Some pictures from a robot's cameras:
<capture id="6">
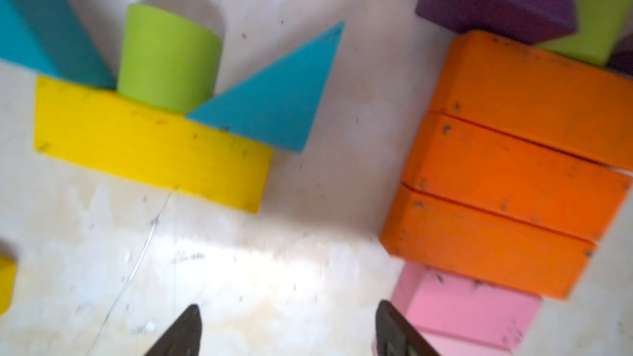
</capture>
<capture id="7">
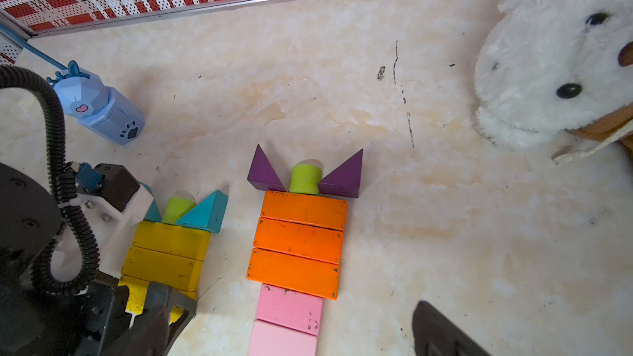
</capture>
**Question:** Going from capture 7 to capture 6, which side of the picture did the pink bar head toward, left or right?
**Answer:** right

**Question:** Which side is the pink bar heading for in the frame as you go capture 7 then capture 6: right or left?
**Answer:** right

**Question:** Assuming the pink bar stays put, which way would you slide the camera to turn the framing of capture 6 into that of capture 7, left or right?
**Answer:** right

